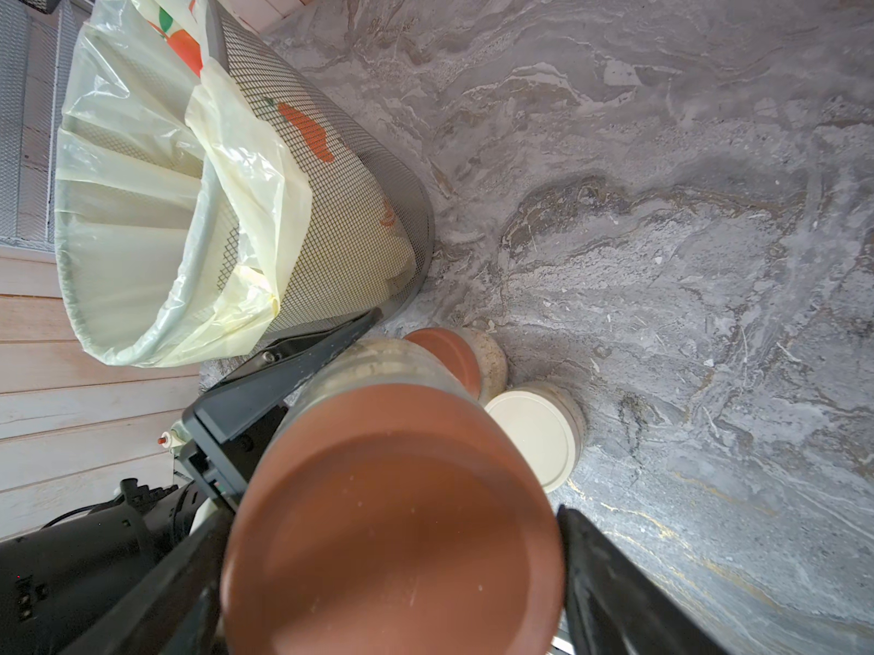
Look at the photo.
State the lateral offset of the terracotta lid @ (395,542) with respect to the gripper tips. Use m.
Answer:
left by 0.001 m
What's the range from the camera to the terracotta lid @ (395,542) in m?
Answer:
0.077 m
